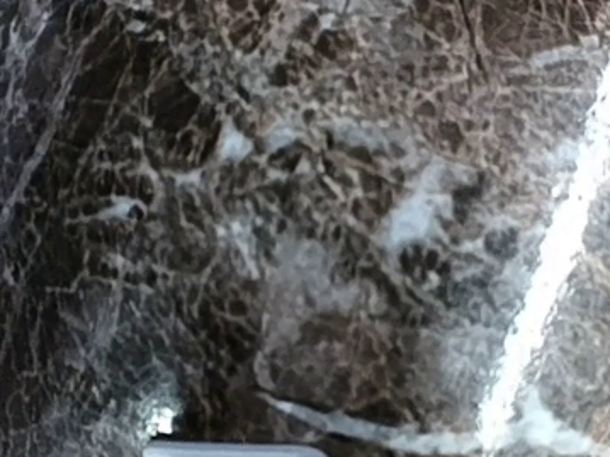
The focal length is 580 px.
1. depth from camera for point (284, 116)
3.5 inches
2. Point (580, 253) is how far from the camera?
3.6 inches
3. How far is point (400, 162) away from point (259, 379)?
1.6 inches
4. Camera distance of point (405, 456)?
3.7 inches
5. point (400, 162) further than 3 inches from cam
yep
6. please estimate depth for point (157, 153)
3.6 inches
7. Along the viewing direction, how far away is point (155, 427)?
3.7 inches
